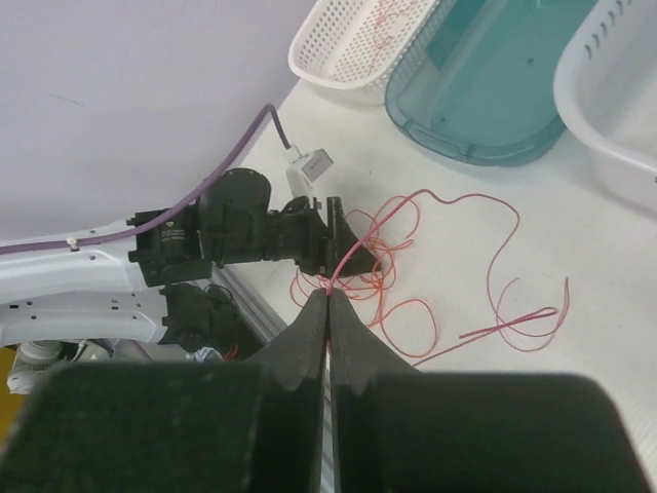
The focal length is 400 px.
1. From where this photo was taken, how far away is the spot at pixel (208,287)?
0.696 meters.
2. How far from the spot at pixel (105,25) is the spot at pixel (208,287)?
0.440 meters.
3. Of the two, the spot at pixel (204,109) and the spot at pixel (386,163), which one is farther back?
The spot at pixel (204,109).
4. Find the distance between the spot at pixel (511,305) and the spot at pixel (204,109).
0.647 meters.
